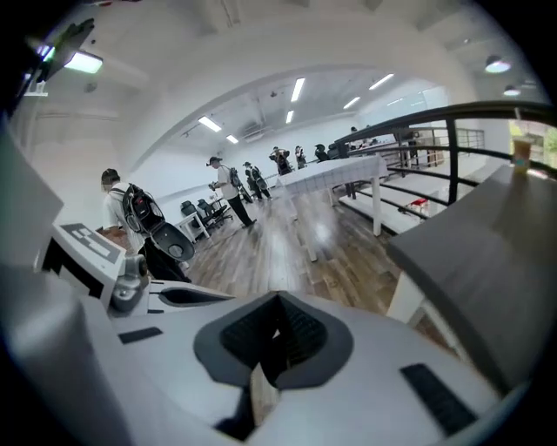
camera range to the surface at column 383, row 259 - 898 mm.
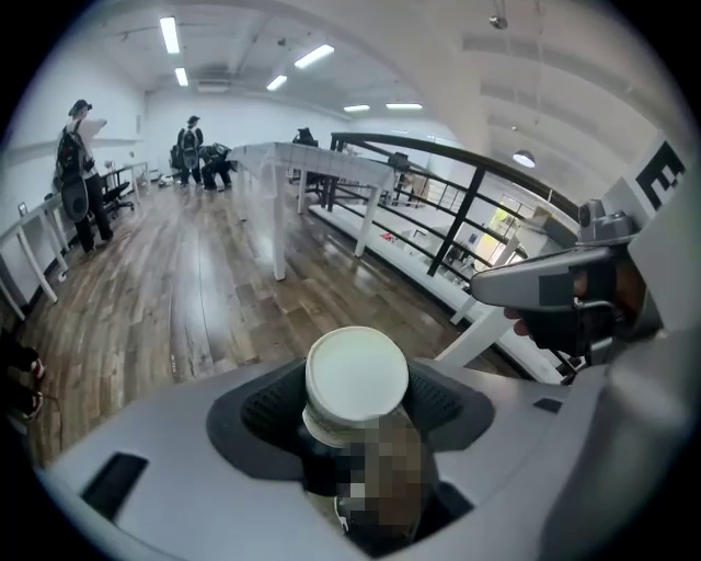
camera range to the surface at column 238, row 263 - 1014 mm.
